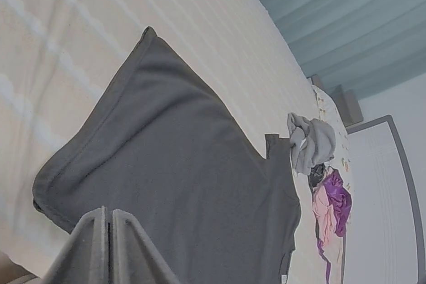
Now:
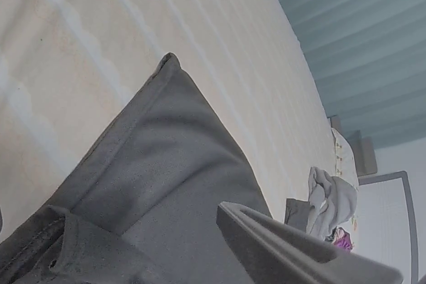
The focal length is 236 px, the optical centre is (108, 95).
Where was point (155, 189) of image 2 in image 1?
[152, 108]
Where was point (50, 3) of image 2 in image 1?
[69, 3]
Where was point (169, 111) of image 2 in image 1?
[153, 62]
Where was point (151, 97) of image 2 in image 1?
[140, 54]
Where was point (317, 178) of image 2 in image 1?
[295, 122]
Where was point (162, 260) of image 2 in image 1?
[166, 155]
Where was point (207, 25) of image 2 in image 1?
[174, 5]
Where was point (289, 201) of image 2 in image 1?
[268, 135]
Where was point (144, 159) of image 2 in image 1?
[142, 90]
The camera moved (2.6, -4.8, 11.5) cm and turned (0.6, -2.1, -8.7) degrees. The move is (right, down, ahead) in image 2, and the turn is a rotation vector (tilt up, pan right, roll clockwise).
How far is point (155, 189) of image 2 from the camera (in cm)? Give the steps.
Match in image 1: (152, 108)
Lens distortion: too large to triangulate
Depth ≈ 18.4 cm
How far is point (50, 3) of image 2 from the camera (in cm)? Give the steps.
Match in image 1: (69, 3)
Lens distortion: too large to triangulate
Depth ≈ 18.2 cm
